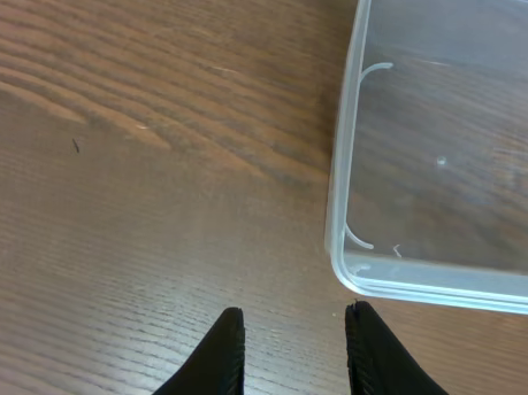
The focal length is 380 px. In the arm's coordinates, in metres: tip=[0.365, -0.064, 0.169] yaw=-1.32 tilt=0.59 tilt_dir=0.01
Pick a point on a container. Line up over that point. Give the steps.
Container: at (502, 206)
Going straight down, the gripper lands at: (271, 262)
Error right in the picture ≈ 0.185 m
Error up in the picture ≈ 0.045 m
Picture right, in the arm's axes = (cos(yaw), sin(yaw)) = (cos(-1.32), sin(-1.32)) = (0.248, -0.969)
Picture up, in the arm's axes = (-sin(yaw), cos(yaw)) = (0.969, 0.248)
Move = error right × picture right + error up × picture up = 0.185 × (0.248, -0.969) + 0.045 × (0.969, 0.248) = (0.089, -0.168) m
New position = tip + move = (0.365, -0.064) + (0.089, -0.168) = (0.454, -0.232) m
Length of the move = √(0.089² + (-0.168)²) = 0.190 m
Lined up to begin with (within 0.02 m)? 0.190 ≥ 0.02, so no
